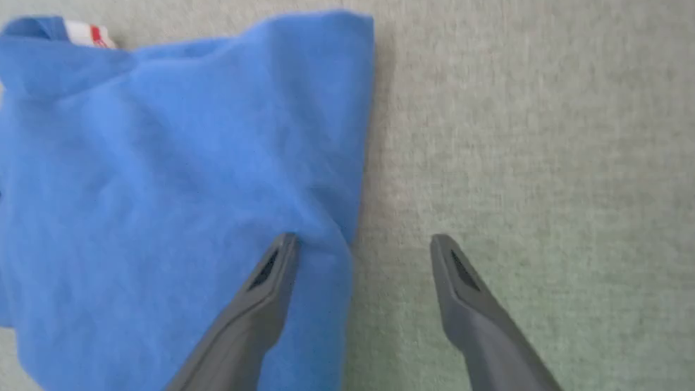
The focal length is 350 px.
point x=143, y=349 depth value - 11.9 cm.
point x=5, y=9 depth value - 30.3 cm.
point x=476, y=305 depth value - 7.9 cm.
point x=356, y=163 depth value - 12.1 cm.
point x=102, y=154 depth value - 13.8 cm.
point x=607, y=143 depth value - 10.5 cm.
